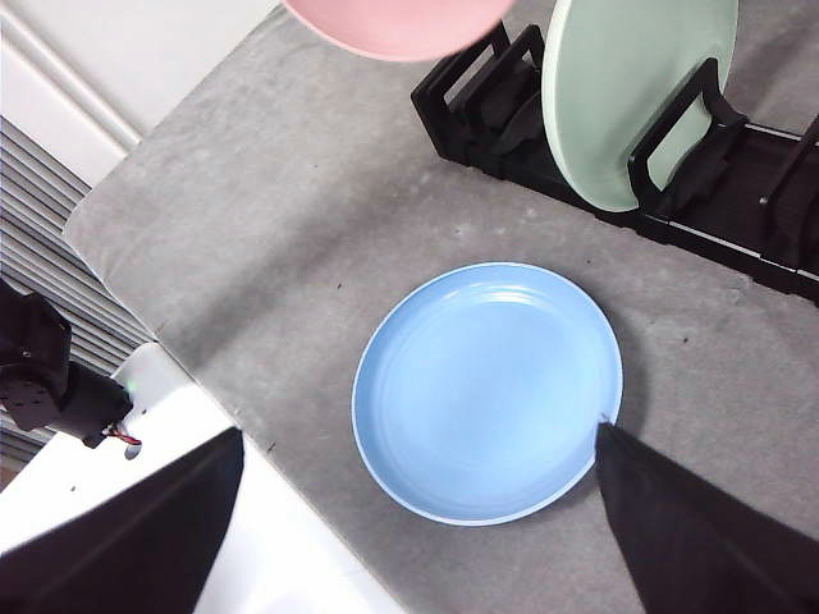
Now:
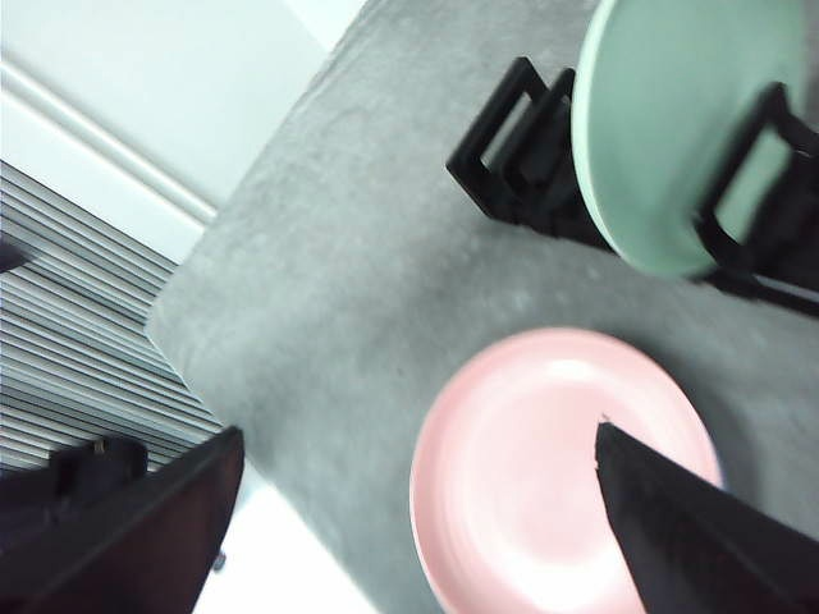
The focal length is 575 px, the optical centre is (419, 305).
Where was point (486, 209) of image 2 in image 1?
[441, 146]
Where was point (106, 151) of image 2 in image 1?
[30, 53]
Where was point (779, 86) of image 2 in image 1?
[715, 64]
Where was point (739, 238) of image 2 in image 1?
[662, 188]
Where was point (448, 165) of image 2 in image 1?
[413, 97]
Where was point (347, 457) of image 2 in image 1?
[279, 359]
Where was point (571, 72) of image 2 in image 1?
[534, 28]
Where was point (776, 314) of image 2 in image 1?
[680, 255]
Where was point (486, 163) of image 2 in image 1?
[449, 101]
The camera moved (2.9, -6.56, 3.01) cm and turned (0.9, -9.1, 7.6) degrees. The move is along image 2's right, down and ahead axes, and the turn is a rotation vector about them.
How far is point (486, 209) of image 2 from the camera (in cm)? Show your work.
In image 1: (441, 146)
Lens distortion: small
Corrected for the turn = (441, 146) rotated by (-0.9, 9.1, -7.6) degrees = (512, 146)
Parallax in y = 146 − 209 = -63 px
Pixels from centre = 146 − 305 = -159 px
Depth = (focal length × move down − pixels from centre × move ahead) / parallax = (575 × (-6.56) − (-159) × 3.01) / (-63) = (-3772 − (-478.59)) / (-63) = -3293.41 / (-63) = 52.3 cm
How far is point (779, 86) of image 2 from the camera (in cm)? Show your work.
In image 1: (715, 64)
Lens distortion: small
Corrected for the turn = (715, 64) rotated by (-0.9, 9.1, -7.6) degrees = (800, 5)
Parallax in y = 5 − 86 = -81 px
Pixels from centre = 5 − 305 = -300 px
Depth = (focal length × move down − pixels from centre × move ahead) / parallax = (575 × (-6.56) − (-300) × 3.01) / (-81) = (-3772 − (-903)) / (-81) = -2869 / (-81) = 35.4 cm
